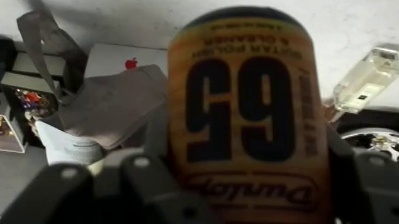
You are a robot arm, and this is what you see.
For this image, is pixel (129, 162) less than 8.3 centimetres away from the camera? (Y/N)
N
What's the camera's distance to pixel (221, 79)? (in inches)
5.4 inches
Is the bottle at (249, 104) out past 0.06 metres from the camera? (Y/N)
Y
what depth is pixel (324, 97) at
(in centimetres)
57.4 centimetres
